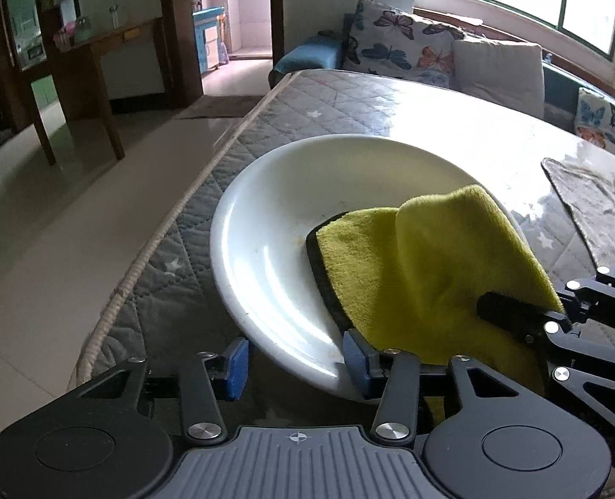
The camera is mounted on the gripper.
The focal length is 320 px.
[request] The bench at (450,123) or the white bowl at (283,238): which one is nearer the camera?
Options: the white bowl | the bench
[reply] the white bowl
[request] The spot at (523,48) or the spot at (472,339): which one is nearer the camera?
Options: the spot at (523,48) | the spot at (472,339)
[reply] the spot at (472,339)
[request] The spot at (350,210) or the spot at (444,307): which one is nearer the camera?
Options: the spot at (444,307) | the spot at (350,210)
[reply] the spot at (444,307)
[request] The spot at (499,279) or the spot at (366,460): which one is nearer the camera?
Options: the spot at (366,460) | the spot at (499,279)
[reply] the spot at (366,460)
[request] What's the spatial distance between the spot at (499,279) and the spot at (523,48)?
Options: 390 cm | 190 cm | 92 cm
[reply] 190 cm
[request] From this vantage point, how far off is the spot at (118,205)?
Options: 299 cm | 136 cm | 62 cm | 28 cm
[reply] 136 cm
